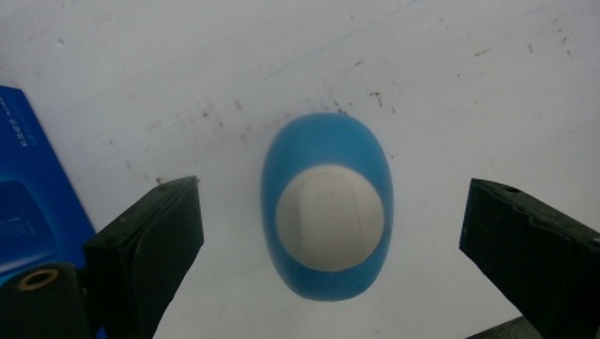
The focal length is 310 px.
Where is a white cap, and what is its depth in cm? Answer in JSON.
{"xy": [329, 212], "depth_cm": 8.6}
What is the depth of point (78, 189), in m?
0.29
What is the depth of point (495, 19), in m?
0.26
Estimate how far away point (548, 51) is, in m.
0.26
